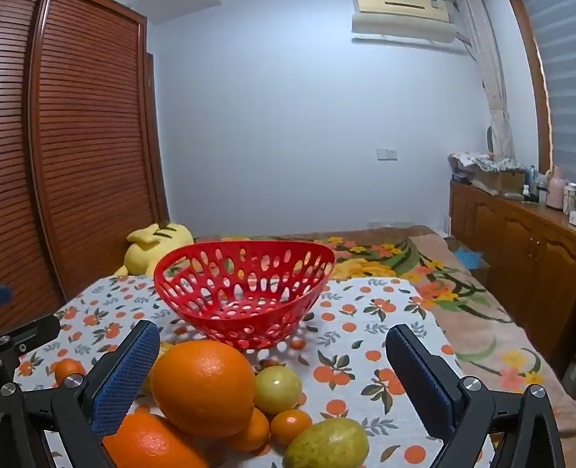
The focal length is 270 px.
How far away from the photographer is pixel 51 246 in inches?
26.65

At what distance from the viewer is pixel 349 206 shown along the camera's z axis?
224.4cm

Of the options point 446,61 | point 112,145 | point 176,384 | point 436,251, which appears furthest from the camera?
point 446,61

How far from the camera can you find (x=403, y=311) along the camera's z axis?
15.39 inches

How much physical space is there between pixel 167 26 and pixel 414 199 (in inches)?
108.62

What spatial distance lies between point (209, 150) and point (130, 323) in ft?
6.725

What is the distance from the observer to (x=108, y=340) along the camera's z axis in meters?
0.338

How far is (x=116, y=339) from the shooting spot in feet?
1.127

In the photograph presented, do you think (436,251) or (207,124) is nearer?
(436,251)

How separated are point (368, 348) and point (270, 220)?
81.01 inches

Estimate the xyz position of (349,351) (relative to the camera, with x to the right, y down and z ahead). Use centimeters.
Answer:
(8.1, 15.0, 32.5)

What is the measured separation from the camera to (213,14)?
70.17 inches

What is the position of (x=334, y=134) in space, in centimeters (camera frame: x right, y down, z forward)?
(37.5, -79.5, 206.6)

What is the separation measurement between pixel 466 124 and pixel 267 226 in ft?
6.617

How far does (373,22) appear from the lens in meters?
1.572

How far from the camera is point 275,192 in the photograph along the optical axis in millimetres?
2268

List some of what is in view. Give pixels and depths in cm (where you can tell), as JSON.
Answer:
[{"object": "cluttered wooden sideboard", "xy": [546, 239]}, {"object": "empty red perforated basket", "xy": [245, 292], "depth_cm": 45.7}]

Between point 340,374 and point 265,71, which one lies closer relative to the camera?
point 340,374
